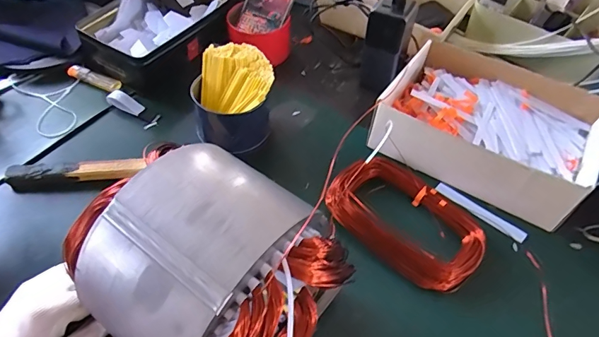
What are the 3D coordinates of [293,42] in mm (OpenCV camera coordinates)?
(-12, -219, 720)

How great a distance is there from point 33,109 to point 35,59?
93 millimetres

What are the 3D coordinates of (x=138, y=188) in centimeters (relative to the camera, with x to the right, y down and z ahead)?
(-10.2, 1.2, 25.2)

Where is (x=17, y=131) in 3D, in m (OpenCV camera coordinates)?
(-0.397, -0.053, 0.553)

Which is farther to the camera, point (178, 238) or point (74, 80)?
point (74, 80)

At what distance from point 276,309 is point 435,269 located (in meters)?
0.252

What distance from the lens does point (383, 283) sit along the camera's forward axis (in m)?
0.437

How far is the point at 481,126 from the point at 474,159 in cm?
5.6

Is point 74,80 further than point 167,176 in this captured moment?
Yes

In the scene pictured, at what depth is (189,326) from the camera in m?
0.218

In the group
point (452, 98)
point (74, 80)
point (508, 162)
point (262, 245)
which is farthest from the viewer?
point (74, 80)

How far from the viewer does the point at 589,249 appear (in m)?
0.484

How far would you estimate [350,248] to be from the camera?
45.5 cm

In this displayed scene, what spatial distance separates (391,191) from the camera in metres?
0.517

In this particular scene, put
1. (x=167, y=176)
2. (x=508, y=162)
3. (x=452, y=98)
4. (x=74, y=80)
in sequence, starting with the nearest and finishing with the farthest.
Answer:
(x=167, y=176)
(x=508, y=162)
(x=452, y=98)
(x=74, y=80)

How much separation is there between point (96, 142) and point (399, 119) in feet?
1.357

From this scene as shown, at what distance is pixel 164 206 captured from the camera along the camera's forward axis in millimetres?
246

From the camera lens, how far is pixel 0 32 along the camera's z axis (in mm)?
641

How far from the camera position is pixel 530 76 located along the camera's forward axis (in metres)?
0.572

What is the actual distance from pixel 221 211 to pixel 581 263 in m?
0.428

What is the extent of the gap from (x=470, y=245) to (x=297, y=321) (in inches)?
8.83

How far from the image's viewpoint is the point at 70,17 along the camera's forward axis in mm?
694

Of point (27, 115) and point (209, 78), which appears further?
point (27, 115)
